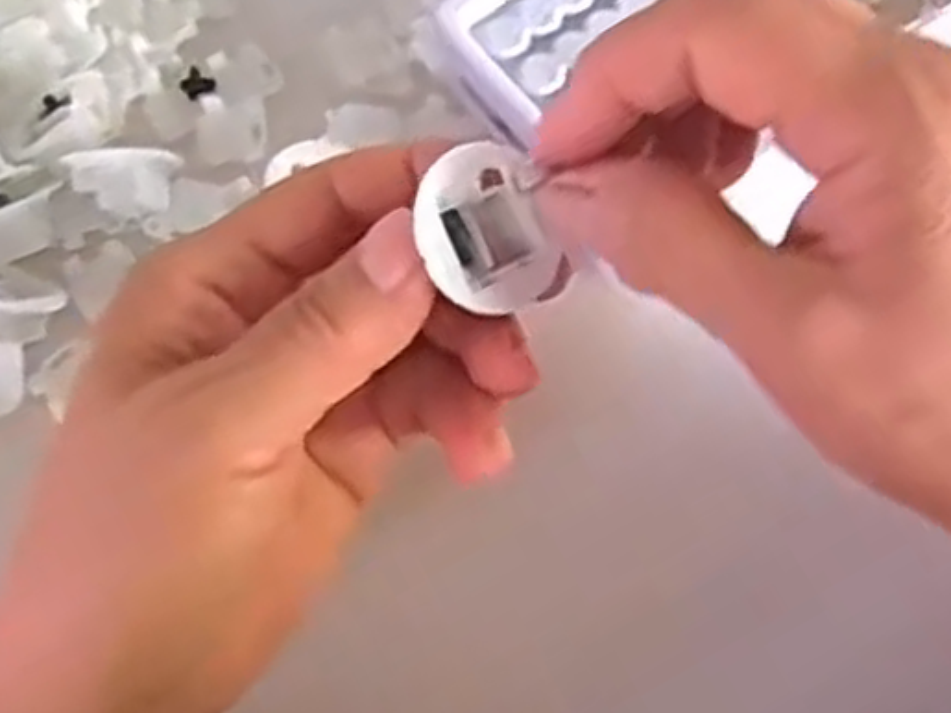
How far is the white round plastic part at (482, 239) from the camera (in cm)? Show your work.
Opposite edges: (457, 145), (515, 314)
Actual span ~ 3.5 cm
Span in pixels = sqrt((515 - 457)**2 + (314 - 145)**2) = 179 px
Focal length ~ 1240 px
Distance from the camera = focal length * actual span / span in pixels = 1240 * 3.5 / 179 = 24.2 cm
